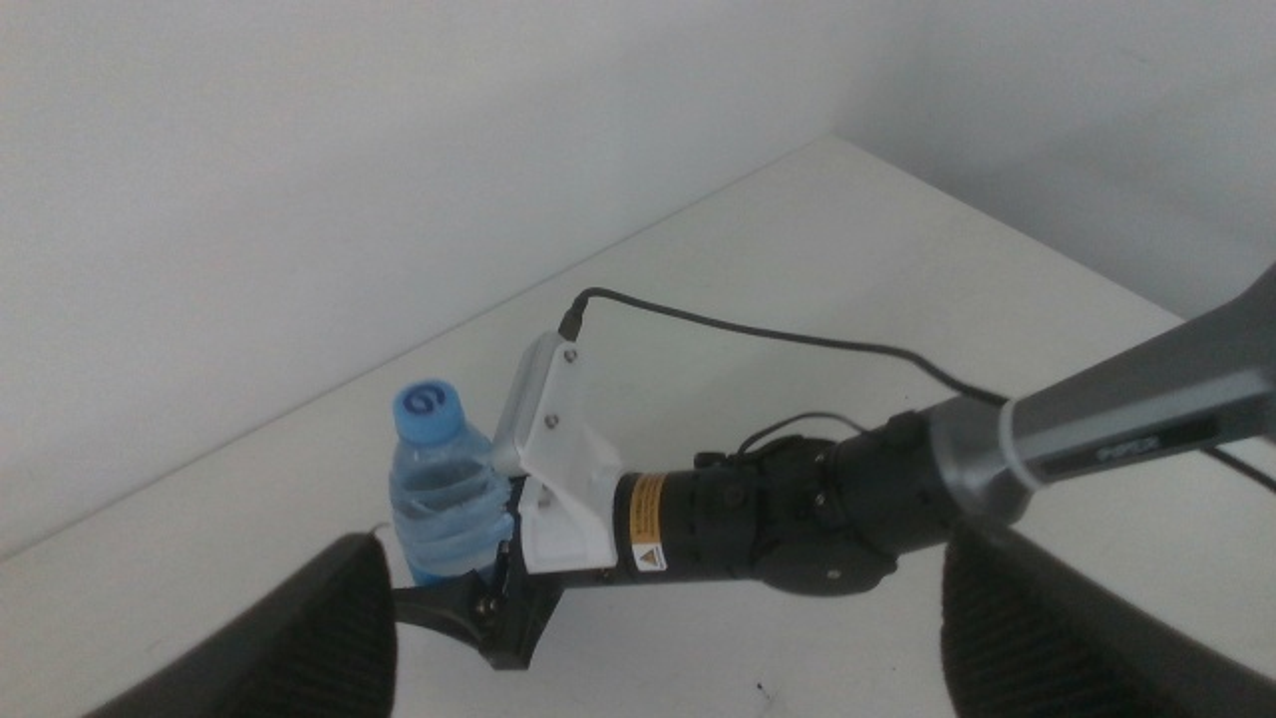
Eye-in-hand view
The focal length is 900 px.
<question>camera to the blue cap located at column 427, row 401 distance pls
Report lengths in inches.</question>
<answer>17.1 in.</answer>
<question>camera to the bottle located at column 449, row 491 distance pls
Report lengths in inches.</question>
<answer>17.6 in.</answer>
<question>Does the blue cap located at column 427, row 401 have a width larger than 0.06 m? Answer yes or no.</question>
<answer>No.</answer>
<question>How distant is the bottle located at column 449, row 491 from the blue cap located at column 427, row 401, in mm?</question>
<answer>47 mm.</answer>
